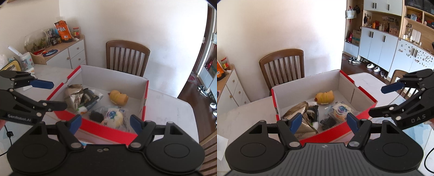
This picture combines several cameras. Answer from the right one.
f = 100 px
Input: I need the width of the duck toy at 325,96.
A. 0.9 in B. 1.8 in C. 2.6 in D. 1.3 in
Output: B. 1.8 in
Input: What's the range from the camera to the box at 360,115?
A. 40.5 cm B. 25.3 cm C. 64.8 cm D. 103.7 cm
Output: B. 25.3 cm
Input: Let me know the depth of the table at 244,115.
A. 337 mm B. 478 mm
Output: A. 337 mm
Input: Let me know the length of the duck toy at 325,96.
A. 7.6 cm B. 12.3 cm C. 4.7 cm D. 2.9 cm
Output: A. 7.6 cm
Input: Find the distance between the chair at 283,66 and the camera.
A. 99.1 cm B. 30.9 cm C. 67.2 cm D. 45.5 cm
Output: A. 99.1 cm
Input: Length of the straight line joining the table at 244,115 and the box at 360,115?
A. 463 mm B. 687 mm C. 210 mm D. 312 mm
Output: A. 463 mm
